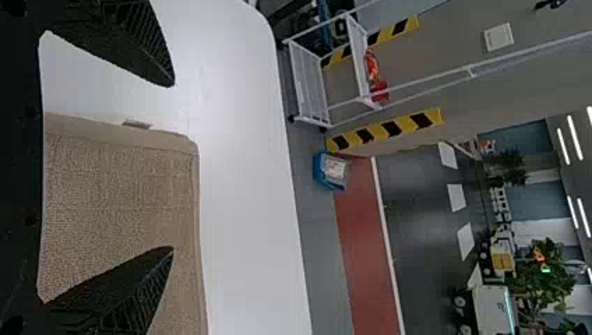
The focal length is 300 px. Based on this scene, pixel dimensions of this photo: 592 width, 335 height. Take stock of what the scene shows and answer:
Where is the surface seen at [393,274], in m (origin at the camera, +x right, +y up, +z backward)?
(0.899, -1.004, -2.796)

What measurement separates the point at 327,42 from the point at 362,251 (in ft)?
5.369

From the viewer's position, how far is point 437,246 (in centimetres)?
440.7

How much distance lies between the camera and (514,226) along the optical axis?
1240.5cm

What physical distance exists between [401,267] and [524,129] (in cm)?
1253.3

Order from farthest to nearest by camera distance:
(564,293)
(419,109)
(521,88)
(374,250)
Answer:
(564,293), (374,250), (419,109), (521,88)

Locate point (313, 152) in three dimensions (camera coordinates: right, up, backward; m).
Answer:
(0.118, 0.091, -2.071)

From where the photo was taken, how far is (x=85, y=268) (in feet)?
0.735

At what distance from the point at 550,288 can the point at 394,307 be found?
6425mm

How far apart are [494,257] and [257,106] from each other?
8416 mm

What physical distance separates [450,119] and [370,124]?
0.478 m

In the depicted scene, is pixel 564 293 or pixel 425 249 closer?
pixel 425 249

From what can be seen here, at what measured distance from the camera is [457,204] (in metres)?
6.440

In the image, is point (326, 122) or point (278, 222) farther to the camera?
point (326, 122)

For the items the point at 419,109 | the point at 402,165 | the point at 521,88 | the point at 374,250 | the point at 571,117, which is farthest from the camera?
the point at 571,117

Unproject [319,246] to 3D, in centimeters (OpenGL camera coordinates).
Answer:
(14.3, -50.2, -189.1)

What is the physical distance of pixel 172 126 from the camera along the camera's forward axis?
318mm

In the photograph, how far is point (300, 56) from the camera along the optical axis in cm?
206.6

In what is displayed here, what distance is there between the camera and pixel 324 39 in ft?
7.552

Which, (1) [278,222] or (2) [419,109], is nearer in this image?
(1) [278,222]

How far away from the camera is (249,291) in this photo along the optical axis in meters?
0.352

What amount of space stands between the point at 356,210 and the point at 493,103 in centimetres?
121.4

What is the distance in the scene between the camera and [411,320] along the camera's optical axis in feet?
9.630
